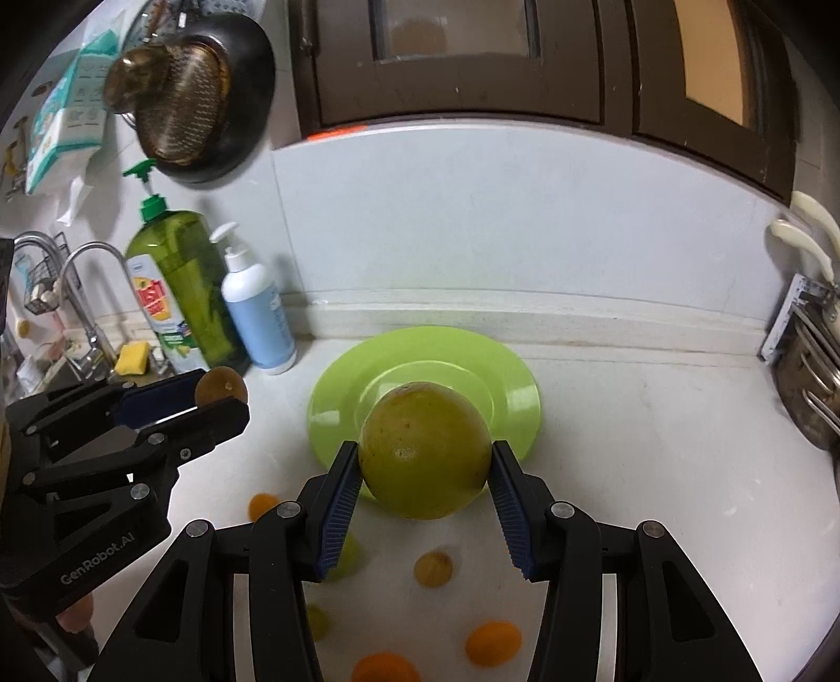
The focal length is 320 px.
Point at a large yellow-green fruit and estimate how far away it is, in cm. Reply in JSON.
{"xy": [425, 450], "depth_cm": 9.7}
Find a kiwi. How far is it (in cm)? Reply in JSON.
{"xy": [220, 385], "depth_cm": 13.0}
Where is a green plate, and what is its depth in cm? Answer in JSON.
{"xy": [503, 367], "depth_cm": 33.1}
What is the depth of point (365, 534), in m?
0.224
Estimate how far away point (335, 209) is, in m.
0.319
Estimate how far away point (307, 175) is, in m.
0.293
